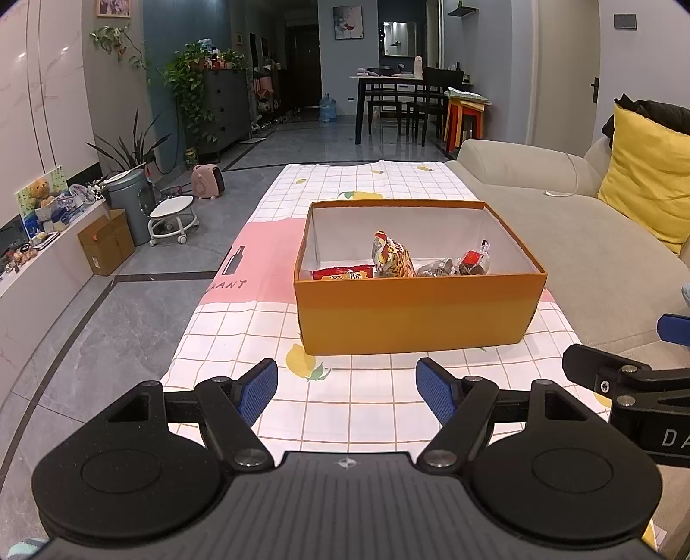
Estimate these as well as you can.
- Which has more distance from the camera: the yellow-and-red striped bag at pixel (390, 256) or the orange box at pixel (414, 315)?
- The yellow-and-red striped bag
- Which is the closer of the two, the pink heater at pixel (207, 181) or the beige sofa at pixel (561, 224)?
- The beige sofa
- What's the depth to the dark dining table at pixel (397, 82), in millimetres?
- 2811 millimetres
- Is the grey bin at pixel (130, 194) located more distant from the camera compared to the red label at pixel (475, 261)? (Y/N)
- Y
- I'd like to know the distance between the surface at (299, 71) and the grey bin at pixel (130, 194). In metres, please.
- 4.857 metres
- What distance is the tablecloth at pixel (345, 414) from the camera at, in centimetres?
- 33.1 centimetres
